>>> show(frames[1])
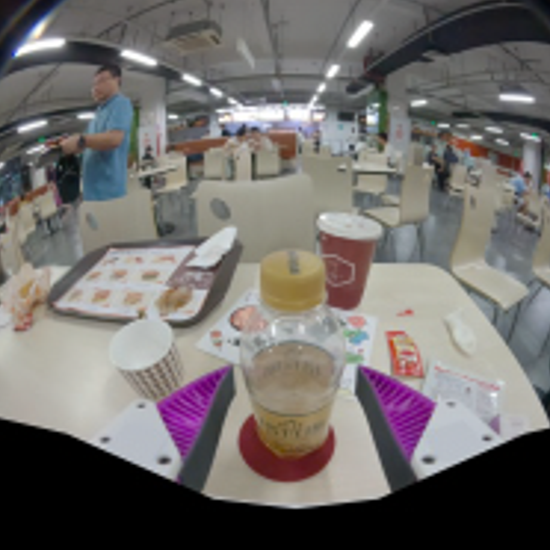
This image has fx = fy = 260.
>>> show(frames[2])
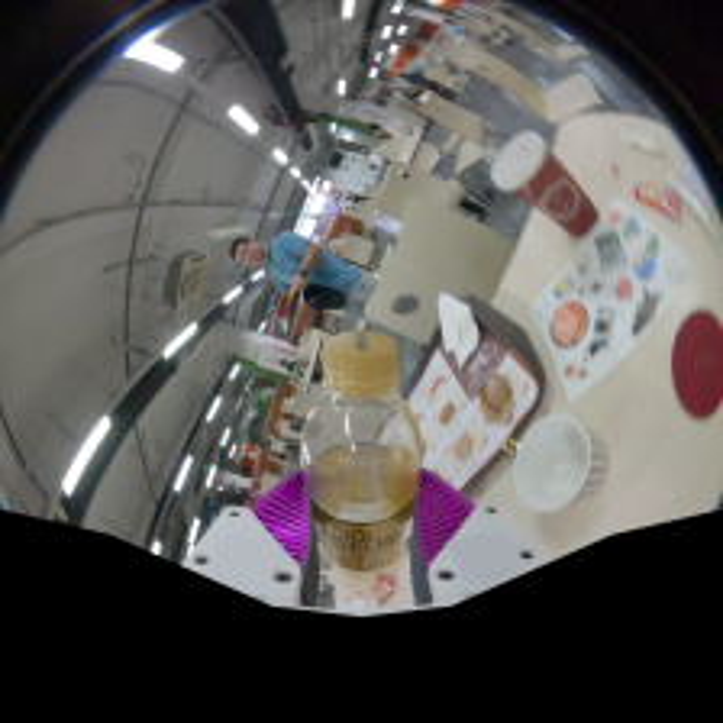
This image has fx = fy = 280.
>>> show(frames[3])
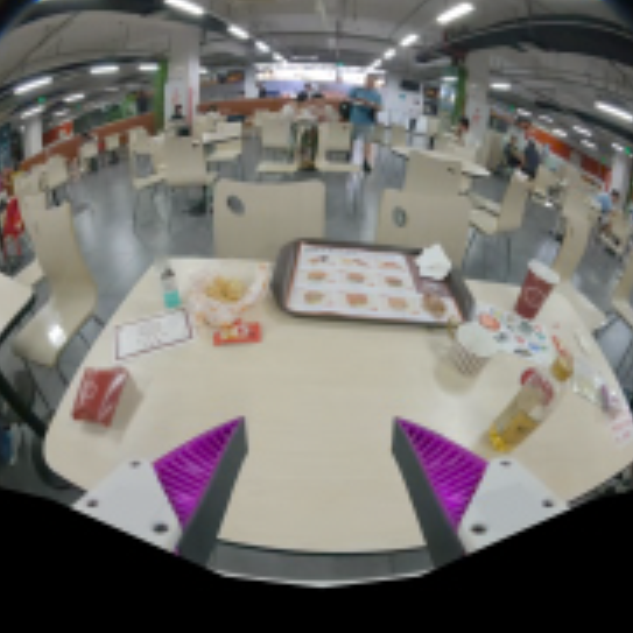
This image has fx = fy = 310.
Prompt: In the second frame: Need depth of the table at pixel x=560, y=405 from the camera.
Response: roughly 23.8 cm

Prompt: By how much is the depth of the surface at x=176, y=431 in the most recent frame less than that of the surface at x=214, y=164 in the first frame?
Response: 315.5 cm

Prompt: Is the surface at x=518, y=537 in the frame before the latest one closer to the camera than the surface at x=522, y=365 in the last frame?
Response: yep

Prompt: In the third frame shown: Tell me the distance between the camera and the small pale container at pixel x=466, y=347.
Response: roughly 45.4 cm

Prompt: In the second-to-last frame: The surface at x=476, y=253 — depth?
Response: roughly 62.5 cm

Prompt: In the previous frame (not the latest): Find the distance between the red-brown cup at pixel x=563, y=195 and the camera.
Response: roughly 19.9 cm

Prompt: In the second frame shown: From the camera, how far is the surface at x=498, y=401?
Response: roughly 32.7 cm

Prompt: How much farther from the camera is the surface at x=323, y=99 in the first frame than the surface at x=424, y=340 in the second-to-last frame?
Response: 577.7 cm

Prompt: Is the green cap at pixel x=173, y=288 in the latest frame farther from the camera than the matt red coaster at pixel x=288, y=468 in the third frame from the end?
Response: yep

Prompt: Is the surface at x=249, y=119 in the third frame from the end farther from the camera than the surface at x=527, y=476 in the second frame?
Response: yep

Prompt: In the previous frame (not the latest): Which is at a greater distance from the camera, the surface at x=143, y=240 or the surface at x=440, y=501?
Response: the surface at x=143, y=240

